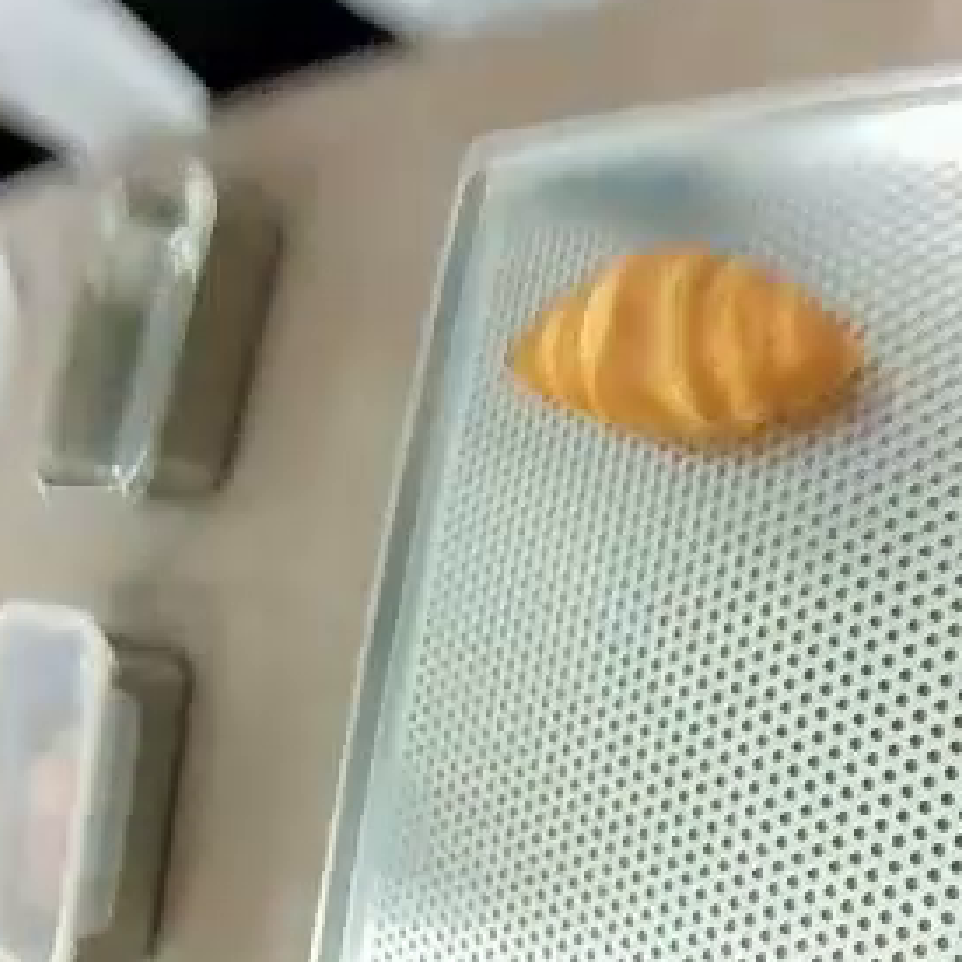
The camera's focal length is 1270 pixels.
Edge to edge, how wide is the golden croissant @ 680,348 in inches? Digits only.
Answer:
3
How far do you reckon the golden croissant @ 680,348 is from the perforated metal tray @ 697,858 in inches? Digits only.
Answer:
7
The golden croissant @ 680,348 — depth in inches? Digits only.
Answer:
16
